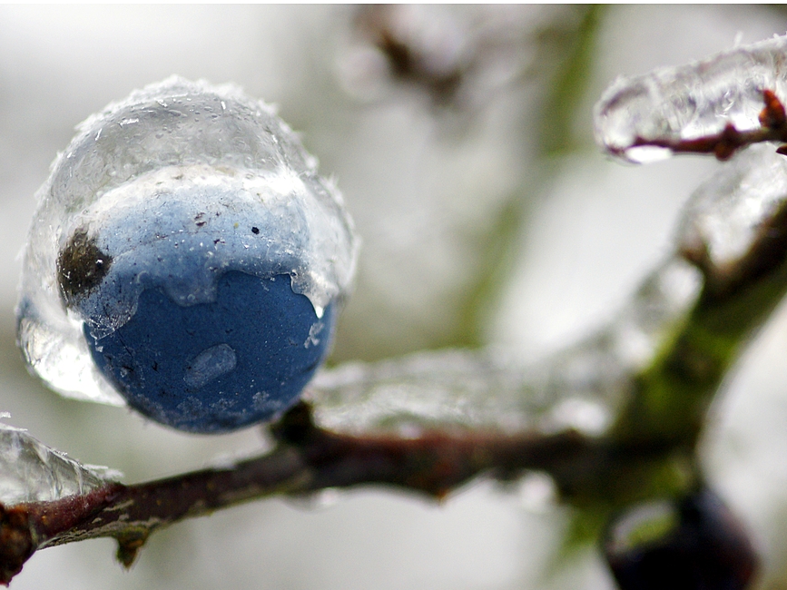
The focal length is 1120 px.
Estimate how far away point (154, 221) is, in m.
0.054
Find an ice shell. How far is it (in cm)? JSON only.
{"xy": [186, 180], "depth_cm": 5.5}
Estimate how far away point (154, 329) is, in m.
0.055
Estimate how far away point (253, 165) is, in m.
0.055
